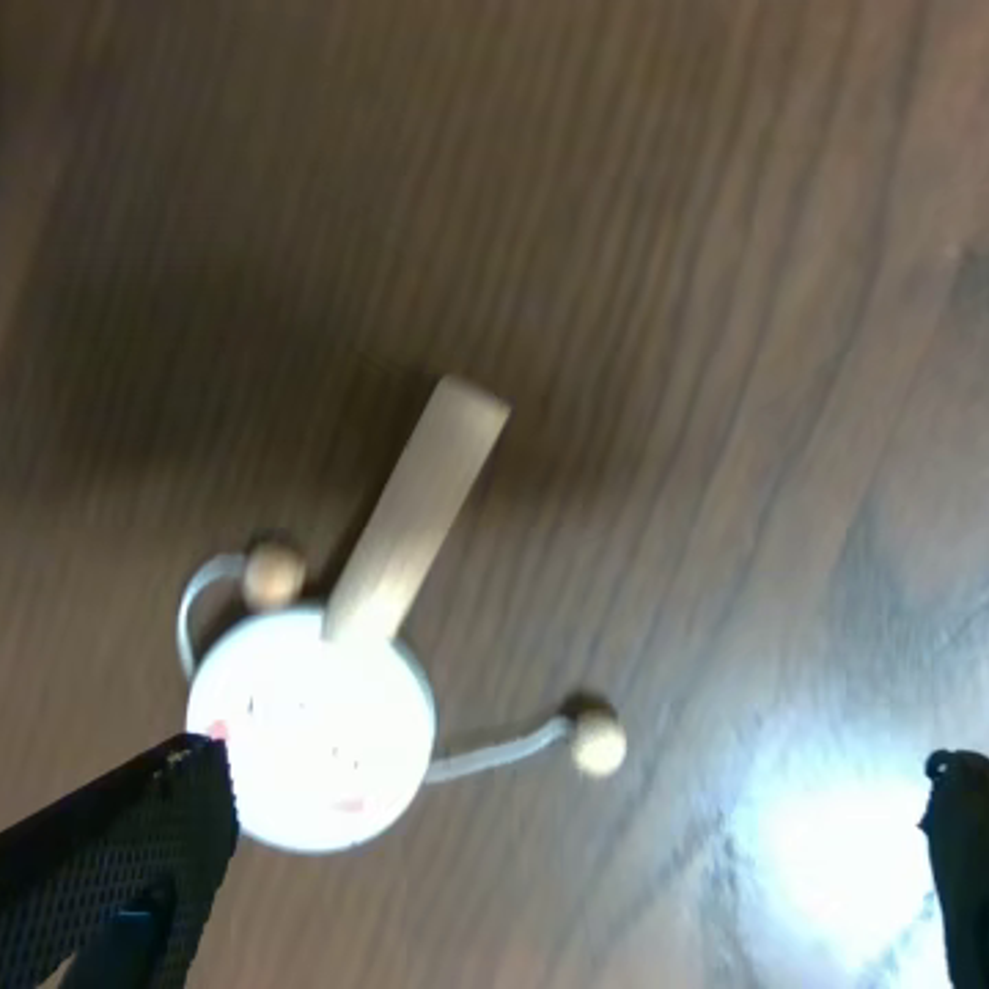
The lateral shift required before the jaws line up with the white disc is 53 mm to the left.
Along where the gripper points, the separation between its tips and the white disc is 76 mm.
